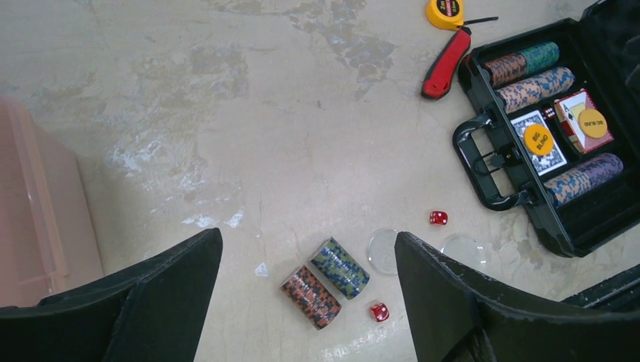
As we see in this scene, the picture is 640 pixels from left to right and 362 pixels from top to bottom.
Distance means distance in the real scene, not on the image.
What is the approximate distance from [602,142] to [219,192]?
575mm

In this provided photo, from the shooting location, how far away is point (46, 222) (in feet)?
0.867

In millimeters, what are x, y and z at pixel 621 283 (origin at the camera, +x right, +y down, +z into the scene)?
(445, 152, 482)

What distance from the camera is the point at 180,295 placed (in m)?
0.103

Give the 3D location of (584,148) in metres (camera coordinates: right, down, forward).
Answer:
(0.397, -0.051, 0.491)

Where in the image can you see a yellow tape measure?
[444, 11]

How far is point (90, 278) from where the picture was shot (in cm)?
32.0

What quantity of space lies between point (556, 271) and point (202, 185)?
0.512 meters

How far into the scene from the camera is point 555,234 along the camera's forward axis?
17.31 inches

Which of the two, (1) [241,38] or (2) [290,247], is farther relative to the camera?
(1) [241,38]

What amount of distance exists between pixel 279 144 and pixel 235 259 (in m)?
0.156

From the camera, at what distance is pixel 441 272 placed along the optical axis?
0.093 metres

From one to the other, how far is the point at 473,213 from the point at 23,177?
1.658 ft

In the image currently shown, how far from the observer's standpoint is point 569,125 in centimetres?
49.6

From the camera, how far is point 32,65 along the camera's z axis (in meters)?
0.396

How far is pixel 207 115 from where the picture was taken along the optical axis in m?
0.424

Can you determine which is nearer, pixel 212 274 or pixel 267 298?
pixel 212 274

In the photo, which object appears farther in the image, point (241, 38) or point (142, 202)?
point (241, 38)
